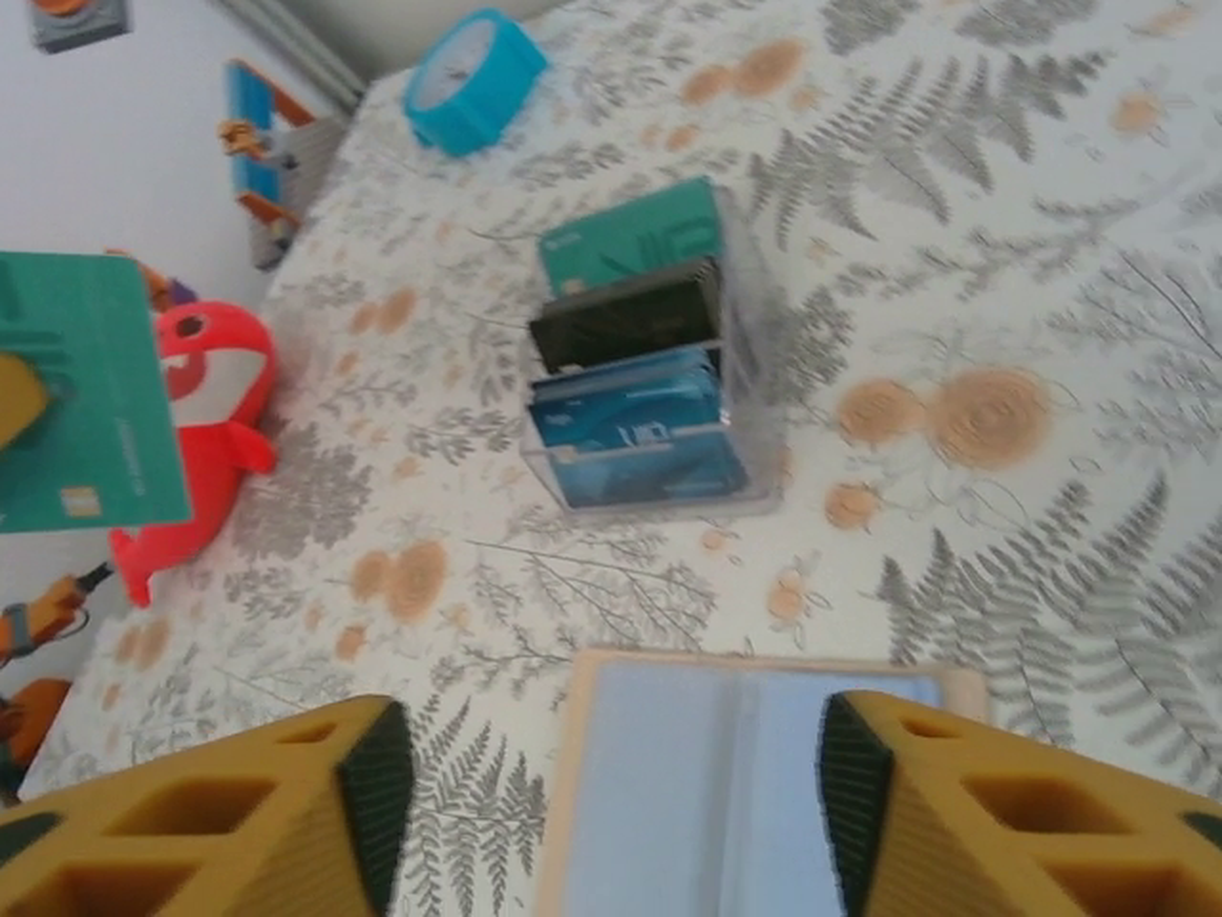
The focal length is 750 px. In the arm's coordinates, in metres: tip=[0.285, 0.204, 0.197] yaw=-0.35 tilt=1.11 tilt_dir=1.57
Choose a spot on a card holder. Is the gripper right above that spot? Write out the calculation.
Card holder: at (646, 430)
Spot straight below the gripper: (970, 830)
Gap right in the picture ~ -0.081 m
Gap up in the picture ~ 0.150 m
Picture right, in the arm's axes = (cos(yaw), sin(yaw)) = (cos(-0.35), sin(-0.35)) = (0.939, -0.343)
Picture up, in the arm's axes = (-sin(yaw), cos(yaw)) = (0.343, 0.939)
Move = gap right * picture right + gap up * picture up = -0.081 * (0.939, -0.343) + 0.150 * (0.343, 0.939) = (-0.025, 0.169) m
Goal = tip + move = (0.285, 0.204) + (-0.025, 0.169) = (0.260, 0.373) m
Distance to move = sqrt((-0.025)**2 + 0.169**2) = 0.171 m
Lined up (within 0.02 m)? 0.171 >= 0.02, so no
